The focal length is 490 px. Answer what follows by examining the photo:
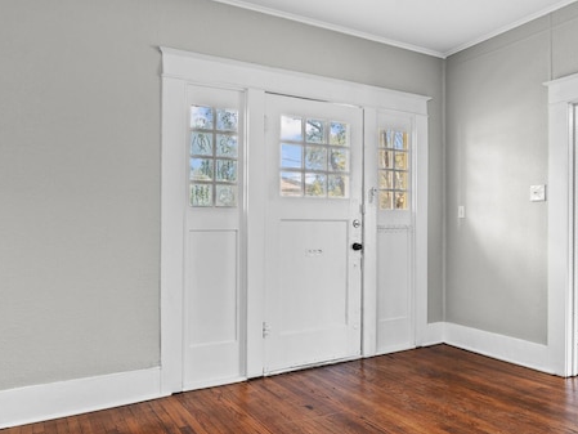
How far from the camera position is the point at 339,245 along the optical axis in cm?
395

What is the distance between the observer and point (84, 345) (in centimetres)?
305

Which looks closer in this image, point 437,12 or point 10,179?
point 10,179

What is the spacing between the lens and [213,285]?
346 centimetres

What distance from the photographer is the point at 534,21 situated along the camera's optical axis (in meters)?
3.67

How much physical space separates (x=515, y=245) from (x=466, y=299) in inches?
28.1

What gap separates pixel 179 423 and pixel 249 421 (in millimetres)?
396

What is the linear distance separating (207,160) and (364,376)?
6.35ft

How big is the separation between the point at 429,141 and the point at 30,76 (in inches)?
124

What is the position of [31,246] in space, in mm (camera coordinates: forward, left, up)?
(2933, 1480, -172)

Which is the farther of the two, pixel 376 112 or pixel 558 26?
pixel 376 112

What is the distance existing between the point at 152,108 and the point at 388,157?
2004mm

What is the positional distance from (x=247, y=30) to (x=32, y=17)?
136 cm

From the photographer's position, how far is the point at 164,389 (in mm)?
3254

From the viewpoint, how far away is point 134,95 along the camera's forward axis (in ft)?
10.5

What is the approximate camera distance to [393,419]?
2.77 metres

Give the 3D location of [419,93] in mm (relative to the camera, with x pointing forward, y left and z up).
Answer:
(4380, -1185, 1123)

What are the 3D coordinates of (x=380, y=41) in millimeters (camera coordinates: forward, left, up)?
(4151, -786, 1497)

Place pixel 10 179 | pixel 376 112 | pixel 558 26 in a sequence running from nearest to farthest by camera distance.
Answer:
pixel 10 179 < pixel 558 26 < pixel 376 112

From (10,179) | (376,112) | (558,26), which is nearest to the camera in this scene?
(10,179)

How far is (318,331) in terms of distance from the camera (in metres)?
3.85

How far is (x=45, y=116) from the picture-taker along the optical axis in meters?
2.97

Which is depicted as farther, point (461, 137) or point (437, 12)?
point (461, 137)
